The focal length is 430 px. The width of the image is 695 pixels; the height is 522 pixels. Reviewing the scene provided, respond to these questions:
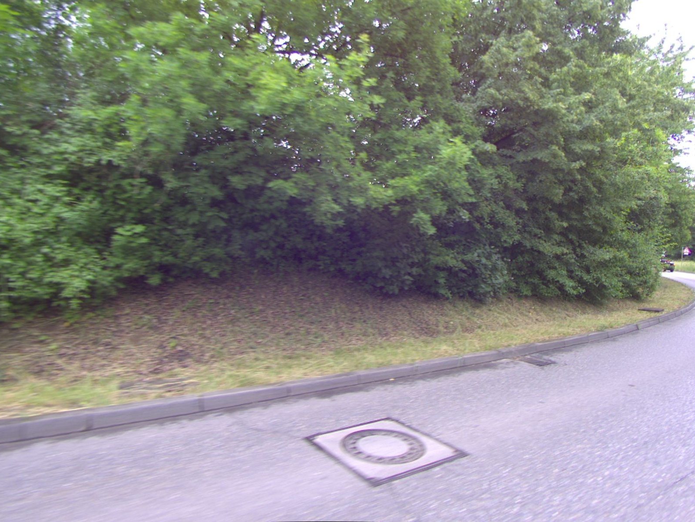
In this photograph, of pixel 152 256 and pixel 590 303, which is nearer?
pixel 152 256

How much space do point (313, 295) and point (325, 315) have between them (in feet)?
1.67

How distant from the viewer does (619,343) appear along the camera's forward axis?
8593 millimetres

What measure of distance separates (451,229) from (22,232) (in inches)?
348

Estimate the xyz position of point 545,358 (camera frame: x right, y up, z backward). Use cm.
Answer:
(321, -153, -710)

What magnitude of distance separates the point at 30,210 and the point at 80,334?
176 cm

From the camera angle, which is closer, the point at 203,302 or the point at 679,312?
the point at 203,302

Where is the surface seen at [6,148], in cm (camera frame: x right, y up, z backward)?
(-509, 161, -615)

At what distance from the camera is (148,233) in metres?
6.59

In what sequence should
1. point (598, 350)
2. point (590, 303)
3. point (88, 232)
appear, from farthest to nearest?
point (590, 303) → point (598, 350) → point (88, 232)

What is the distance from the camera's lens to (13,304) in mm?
5320

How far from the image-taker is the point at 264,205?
783 cm

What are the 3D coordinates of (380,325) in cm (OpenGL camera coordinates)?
(60, -114, -795)

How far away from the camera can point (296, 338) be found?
6.75 metres

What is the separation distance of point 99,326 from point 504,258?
9.58m

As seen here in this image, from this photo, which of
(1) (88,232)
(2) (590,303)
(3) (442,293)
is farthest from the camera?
(2) (590,303)

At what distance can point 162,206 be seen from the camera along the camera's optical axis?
23.8 feet

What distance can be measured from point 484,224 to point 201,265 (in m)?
6.37

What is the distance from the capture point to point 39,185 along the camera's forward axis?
5.65 meters

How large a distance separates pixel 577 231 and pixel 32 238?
13.7m

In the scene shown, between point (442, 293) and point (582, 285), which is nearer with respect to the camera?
point (442, 293)

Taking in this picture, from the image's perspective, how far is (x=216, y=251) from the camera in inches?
280

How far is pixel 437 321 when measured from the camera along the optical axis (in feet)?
29.1
